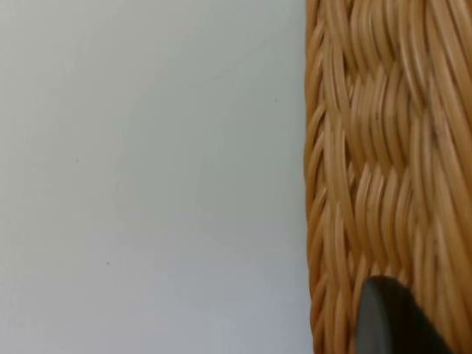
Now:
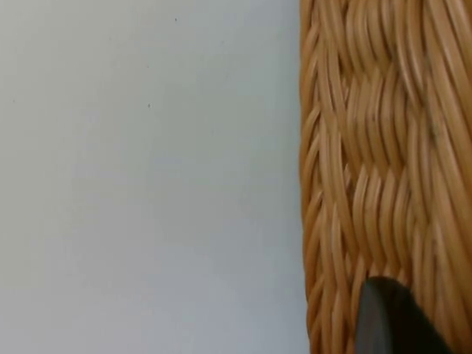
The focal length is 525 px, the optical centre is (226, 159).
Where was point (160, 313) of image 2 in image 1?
[271, 299]
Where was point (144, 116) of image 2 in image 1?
[272, 109]
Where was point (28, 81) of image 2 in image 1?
[175, 68]
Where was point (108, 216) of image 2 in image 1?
[232, 200]
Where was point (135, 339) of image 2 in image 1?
[246, 320]
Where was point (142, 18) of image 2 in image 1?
[278, 16]
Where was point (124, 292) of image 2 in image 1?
[240, 274]
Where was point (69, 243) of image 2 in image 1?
[197, 222]
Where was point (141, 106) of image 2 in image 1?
[270, 99]
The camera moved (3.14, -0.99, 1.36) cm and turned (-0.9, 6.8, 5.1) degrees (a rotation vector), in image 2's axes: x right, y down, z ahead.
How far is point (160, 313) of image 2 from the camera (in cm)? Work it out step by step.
In image 1: (271, 299)
Lens distortion: small
With the camera's turn undone = (271, 299) rotated by (0.9, -6.8, -5.1) degrees = (220, 288)
Shift in x = 220 - 160 = 60 px
Pixels from centre = 220 - 226 = -6 px
Depth = (focal length * move right - pixels from centre * move ahead) / shift = (525 * 3.14 - (-6) * 1.36) / 60 = (1648.5 - (-8.16)) / 60 = 1656.66 / 60 = 27.6 cm
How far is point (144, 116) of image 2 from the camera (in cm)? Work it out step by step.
In image 1: (272, 109)
Lens distortion: small
With the camera's turn undone = (272, 109) rotated by (0.9, -6.8, -5.1) degrees = (205, 100)
Shift in x = 205 - 144 = 61 px
Pixels from centre = 205 - 226 = -21 px
Depth = (focal length * move right - pixels from centre * move ahead) / shift = (525 * 3.14 - (-21) * 1.36) / 61 = (1648.5 - (-28.56)) / 61 = 1677.06 / 61 = 27.5 cm
